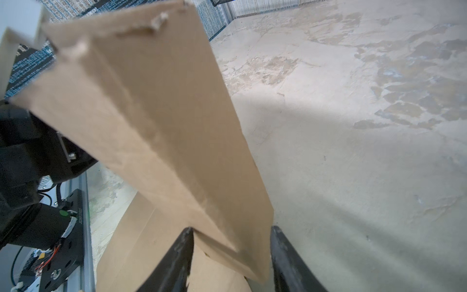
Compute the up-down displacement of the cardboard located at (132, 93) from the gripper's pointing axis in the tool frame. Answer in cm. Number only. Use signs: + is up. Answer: 7.9
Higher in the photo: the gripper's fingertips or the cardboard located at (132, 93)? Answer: the cardboard located at (132, 93)
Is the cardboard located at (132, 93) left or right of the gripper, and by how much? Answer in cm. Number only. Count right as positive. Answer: -2.7
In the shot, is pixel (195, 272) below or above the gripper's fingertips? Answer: below
